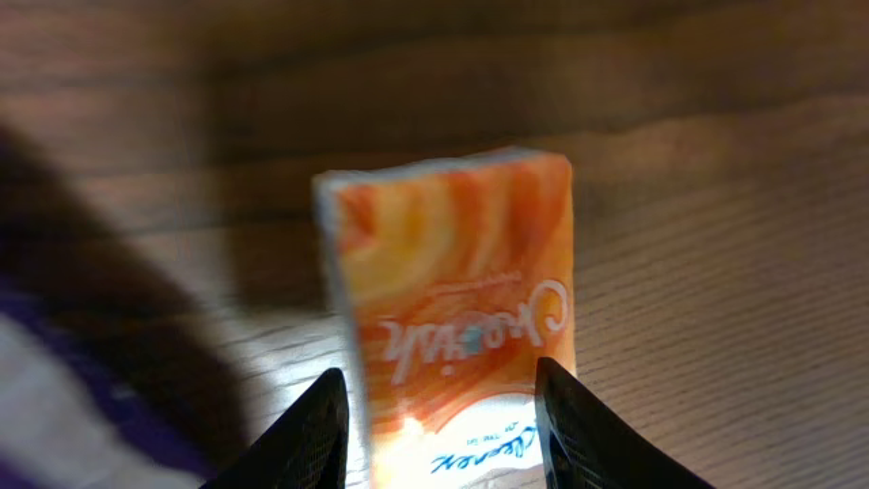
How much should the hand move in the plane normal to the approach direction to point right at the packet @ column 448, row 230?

It's 0.4 cm right and 3.4 cm up.

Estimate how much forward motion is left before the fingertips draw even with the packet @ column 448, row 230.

That'd be 1.6 cm.

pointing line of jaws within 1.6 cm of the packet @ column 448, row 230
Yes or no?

no

